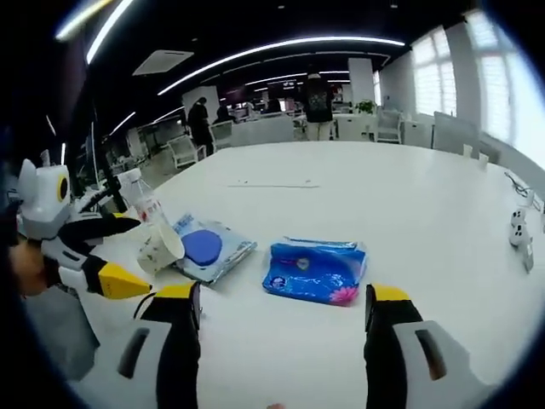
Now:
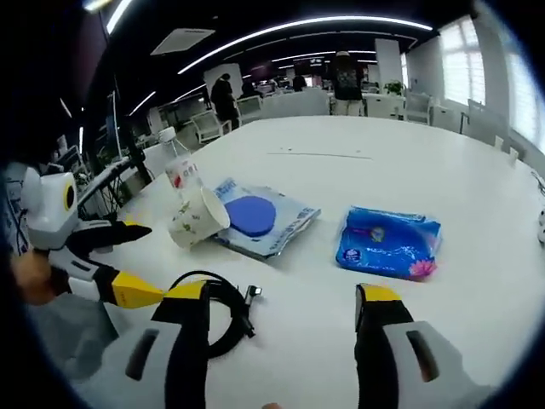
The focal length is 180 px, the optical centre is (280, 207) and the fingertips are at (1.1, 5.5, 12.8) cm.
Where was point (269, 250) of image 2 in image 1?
[211, 277]
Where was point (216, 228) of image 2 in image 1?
[172, 259]
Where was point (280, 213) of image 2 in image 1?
[225, 245]
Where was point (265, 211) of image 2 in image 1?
[212, 244]
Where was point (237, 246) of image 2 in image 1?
[188, 274]
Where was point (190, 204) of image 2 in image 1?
[152, 238]
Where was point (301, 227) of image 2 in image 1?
[237, 258]
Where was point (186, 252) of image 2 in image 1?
[152, 277]
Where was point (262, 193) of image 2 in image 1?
[213, 227]
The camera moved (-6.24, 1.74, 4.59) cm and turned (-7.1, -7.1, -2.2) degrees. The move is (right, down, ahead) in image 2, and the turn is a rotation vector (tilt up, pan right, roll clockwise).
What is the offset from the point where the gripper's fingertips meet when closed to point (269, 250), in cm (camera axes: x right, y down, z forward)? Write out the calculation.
Match in image 1: (211, 277)
Lens distortion: too large to triangulate
Depth ≈ 21.6 cm
Right of the camera ≈ -1.4 cm
Down from the camera ≈ 5.3 cm
From the fingertips = (right, down, depth) - fingertips = (-1.4, 5.3, 21.6) - (1.1, 5.5, 12.8) = (-2.5, -0.2, 8.8) cm
Would the fingertips close on that exact spot? no
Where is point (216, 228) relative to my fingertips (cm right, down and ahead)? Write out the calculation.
Match in image 1: (172, 259)
Lens distortion: too large to triangulate
Depth ≈ 23.7 cm
Right of the camera ≈ -8.9 cm
Down from the camera ≈ 2.9 cm
From the fingertips = (right, down, depth) - fingertips = (-8.9, 2.9, 23.7) - (1.1, 5.5, 12.8) = (-10.0, -2.6, 10.9) cm
Would the fingertips close on that exact spot? no
